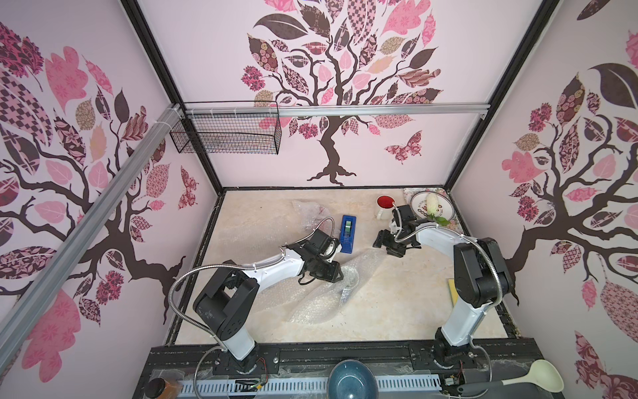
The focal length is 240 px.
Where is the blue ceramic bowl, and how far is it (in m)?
(349, 379), 0.710 m
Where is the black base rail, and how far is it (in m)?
(510, 362), 0.745 m
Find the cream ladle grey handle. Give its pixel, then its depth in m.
(544, 374), 0.714 m
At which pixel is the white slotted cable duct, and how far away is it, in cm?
(306, 384), 71.4 cm
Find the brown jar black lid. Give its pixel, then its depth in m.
(163, 390), 0.631 m
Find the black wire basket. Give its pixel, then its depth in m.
(248, 133), 0.806 m
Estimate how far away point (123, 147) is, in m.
0.677
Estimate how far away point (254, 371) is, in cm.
72.1
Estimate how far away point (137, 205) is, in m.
0.725
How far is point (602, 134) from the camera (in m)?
0.583
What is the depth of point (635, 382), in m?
0.535
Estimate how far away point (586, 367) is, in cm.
63.3
